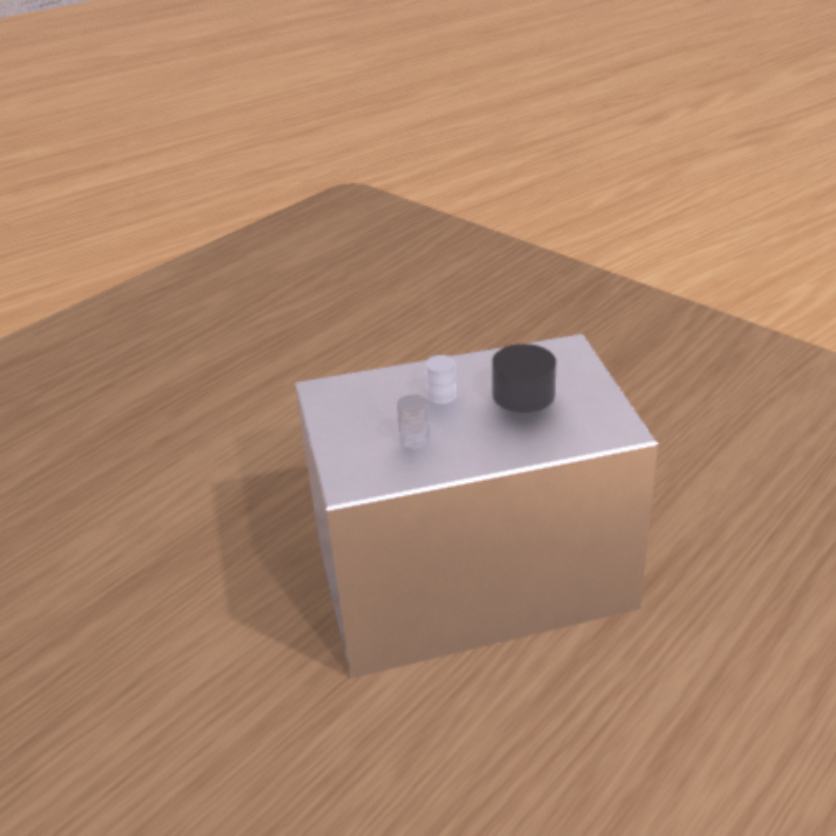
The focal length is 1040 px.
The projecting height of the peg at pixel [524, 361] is 12 mm.
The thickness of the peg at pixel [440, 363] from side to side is 9 mm.
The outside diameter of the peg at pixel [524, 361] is 19 mm.
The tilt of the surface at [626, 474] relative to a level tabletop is 90°.
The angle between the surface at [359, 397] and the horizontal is 0°.
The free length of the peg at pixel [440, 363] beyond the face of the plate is 12 mm.
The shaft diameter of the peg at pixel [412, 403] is 9 mm.
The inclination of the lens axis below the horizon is 37°.
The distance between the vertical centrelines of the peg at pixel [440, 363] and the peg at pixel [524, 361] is 25 mm.
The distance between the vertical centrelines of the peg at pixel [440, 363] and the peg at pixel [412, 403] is 23 mm.
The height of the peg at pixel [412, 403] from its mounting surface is 13 mm.
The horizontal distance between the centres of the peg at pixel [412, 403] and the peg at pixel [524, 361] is 39 mm.
